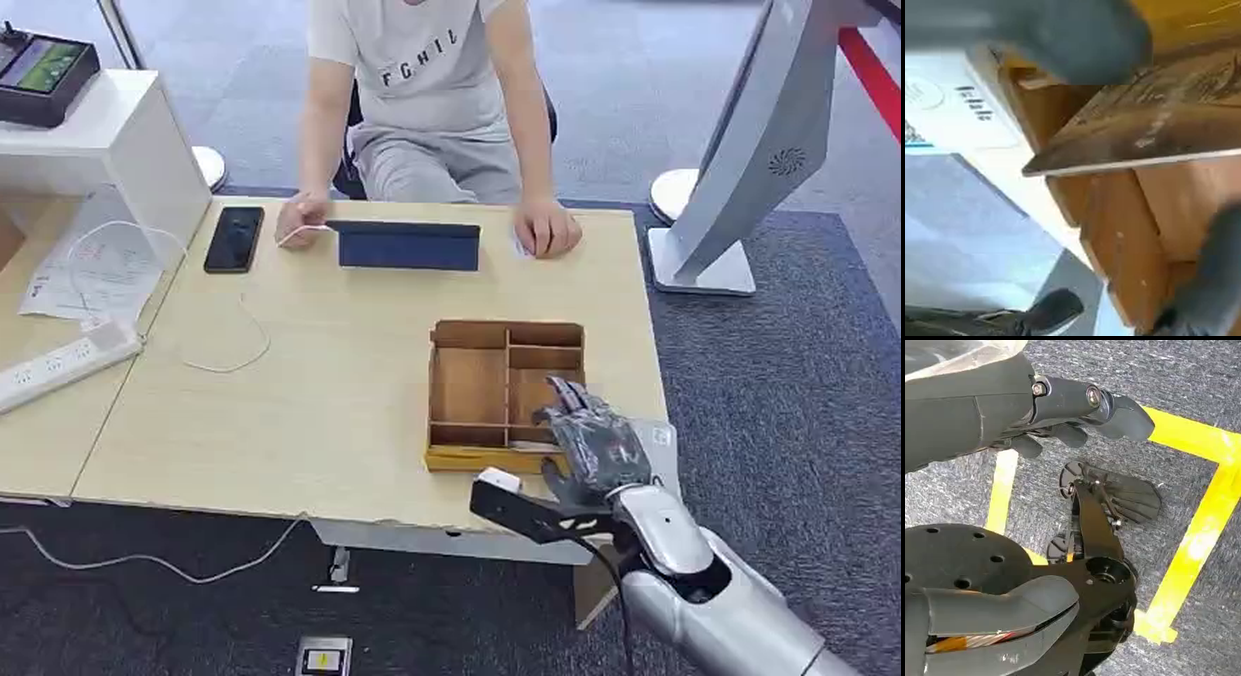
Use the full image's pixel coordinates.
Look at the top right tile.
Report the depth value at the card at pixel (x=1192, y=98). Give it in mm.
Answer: Roughly 116 millimeters.
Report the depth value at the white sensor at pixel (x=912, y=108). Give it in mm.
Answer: Roughly 260 millimeters.
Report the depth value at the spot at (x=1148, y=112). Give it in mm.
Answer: Roughly 119 millimeters.
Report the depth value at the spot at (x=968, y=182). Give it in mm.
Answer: Roughly 2016 millimeters.
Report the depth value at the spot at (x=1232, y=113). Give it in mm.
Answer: Roughly 102 millimeters.
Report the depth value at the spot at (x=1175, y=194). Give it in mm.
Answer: Roughly 229 millimeters.
